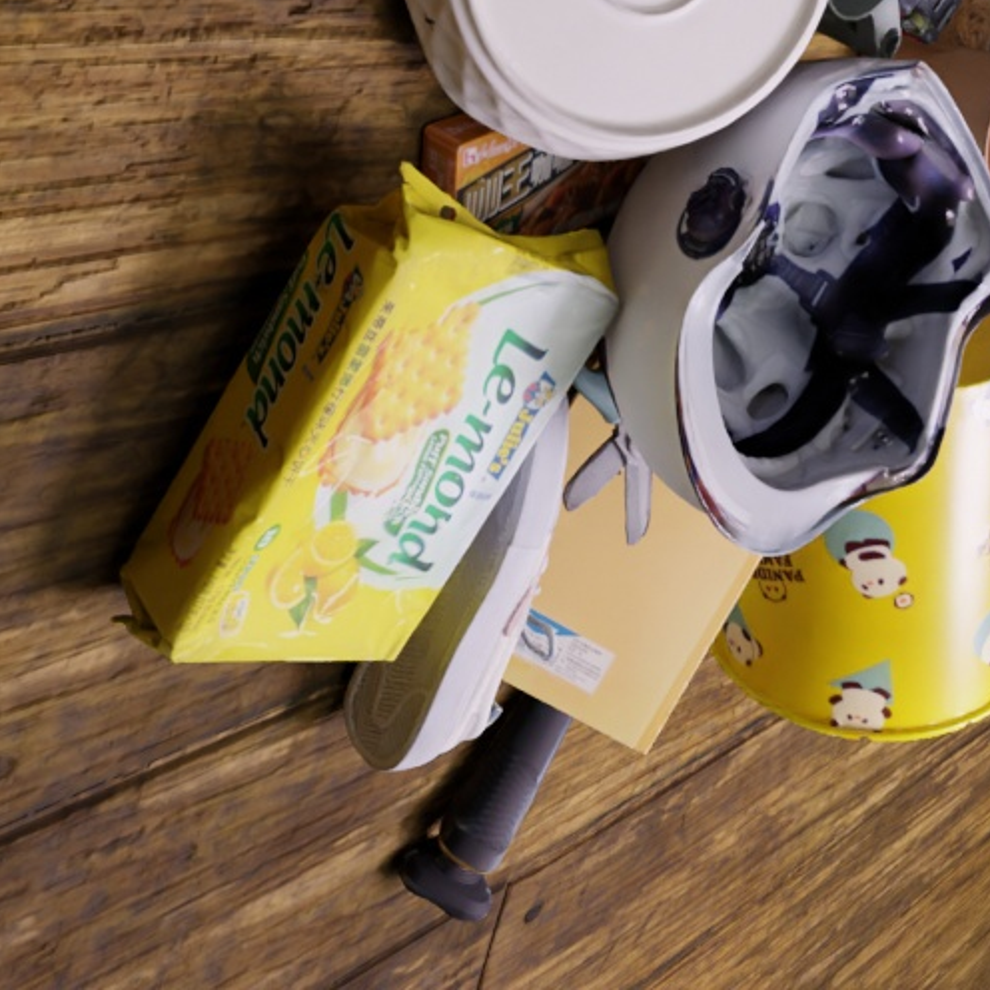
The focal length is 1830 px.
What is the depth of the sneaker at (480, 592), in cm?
96.4
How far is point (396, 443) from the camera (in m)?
0.792
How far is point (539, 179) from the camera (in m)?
0.889
